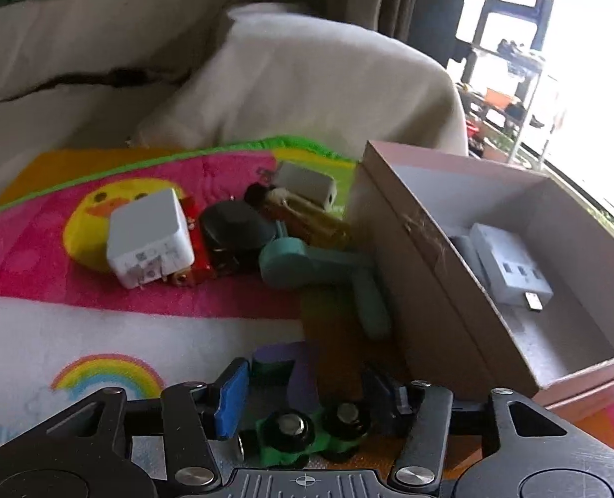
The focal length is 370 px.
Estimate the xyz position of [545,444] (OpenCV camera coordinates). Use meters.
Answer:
(0.052, 0.041, 0.060)

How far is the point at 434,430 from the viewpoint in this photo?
7.0cm

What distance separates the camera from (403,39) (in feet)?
2.198

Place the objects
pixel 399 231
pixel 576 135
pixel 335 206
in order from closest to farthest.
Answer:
1. pixel 399 231
2. pixel 335 206
3. pixel 576 135

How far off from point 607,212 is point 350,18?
184.2cm

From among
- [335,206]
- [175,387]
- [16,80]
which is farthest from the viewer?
[16,80]

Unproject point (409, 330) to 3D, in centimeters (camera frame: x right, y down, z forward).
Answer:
(5.2, 4.1, 18.0)

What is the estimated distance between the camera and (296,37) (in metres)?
0.322

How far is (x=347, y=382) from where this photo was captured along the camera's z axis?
0.560 ft

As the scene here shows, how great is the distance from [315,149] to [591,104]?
229.2 cm

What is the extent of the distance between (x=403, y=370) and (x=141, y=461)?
0.132 meters

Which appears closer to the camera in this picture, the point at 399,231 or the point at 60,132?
the point at 399,231

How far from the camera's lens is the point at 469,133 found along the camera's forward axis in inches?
95.66

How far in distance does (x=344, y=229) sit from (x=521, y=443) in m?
0.179

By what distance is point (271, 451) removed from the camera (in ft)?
0.358

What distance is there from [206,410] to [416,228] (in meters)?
0.133

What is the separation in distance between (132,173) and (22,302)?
16.1cm

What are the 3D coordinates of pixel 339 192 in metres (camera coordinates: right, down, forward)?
(0.028, -0.049, 0.317)

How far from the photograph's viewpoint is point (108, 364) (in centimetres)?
15.2

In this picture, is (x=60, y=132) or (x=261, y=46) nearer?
(x=261, y=46)

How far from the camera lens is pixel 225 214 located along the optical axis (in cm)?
23.0

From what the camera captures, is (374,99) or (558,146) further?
(558,146)

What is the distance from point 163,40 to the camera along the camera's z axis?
0.757 m
